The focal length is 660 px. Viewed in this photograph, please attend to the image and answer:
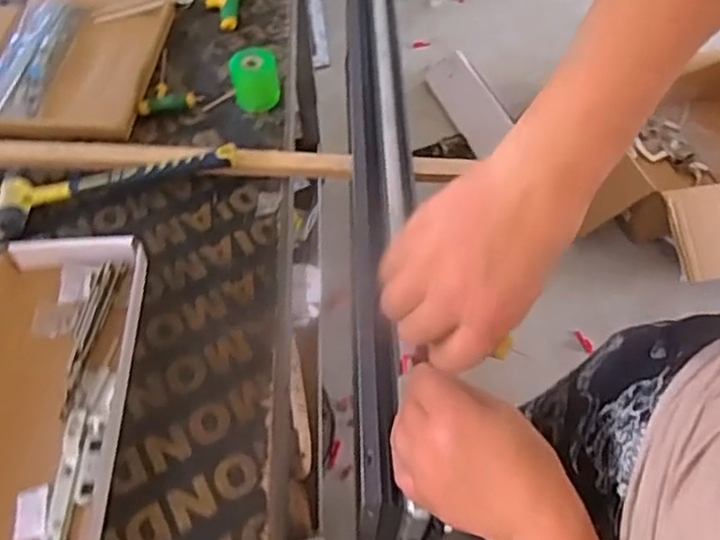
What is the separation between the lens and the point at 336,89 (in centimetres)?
211.6

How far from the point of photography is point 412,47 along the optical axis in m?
2.20

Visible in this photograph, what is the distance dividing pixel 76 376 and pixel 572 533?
0.43m

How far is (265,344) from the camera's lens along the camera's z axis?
63.8 centimetres

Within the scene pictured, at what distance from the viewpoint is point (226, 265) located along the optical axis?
68.7 cm

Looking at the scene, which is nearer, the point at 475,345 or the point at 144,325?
the point at 475,345

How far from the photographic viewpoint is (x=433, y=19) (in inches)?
90.06

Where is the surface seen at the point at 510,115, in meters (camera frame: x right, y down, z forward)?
(0.444, -0.462, 1.898)

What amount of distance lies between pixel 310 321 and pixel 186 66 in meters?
0.64

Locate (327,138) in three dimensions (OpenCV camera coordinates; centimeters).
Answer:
(-10.2, -42.0, 202.5)

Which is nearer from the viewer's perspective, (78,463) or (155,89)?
(78,463)

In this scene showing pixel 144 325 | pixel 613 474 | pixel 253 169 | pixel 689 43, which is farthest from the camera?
pixel 253 169

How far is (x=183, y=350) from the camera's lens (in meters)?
0.63

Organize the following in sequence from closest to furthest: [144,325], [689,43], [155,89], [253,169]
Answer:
1. [689,43]
2. [144,325]
3. [253,169]
4. [155,89]

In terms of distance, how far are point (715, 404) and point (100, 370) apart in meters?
0.49

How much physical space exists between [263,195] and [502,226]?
435 millimetres

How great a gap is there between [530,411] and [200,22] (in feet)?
2.24

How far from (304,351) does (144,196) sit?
25.45 inches

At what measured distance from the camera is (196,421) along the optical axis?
0.60 m

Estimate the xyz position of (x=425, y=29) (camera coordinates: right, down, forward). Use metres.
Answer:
(0.232, -0.860, 2.250)

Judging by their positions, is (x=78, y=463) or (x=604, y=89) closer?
(x=604, y=89)

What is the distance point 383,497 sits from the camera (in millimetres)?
515

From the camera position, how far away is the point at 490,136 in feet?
6.51
